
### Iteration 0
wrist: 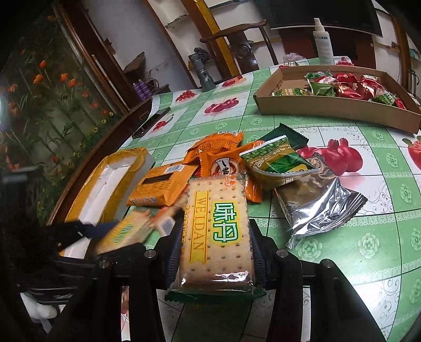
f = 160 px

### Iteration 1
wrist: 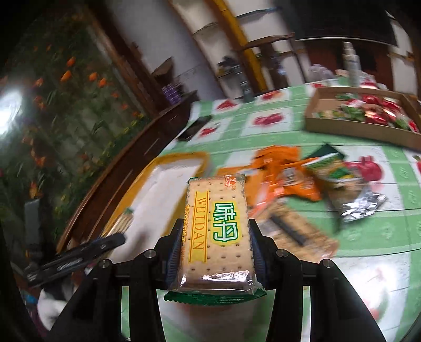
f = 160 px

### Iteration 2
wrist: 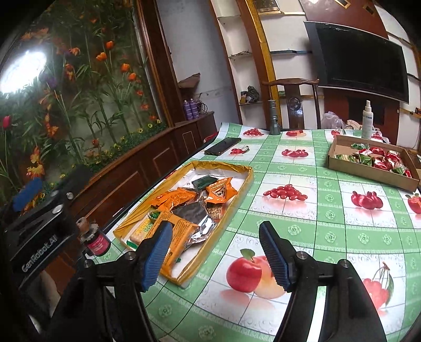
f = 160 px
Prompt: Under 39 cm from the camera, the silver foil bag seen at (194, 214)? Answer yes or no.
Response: yes

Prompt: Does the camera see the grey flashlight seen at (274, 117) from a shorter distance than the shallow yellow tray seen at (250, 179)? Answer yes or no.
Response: no

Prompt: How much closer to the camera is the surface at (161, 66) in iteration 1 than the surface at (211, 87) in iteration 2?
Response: 28.7 cm

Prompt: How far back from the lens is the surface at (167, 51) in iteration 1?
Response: about 134.8 cm

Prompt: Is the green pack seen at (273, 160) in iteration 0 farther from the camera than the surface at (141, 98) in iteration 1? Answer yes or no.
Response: no

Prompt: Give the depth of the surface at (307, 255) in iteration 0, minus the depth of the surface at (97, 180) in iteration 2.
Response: -73.0 cm

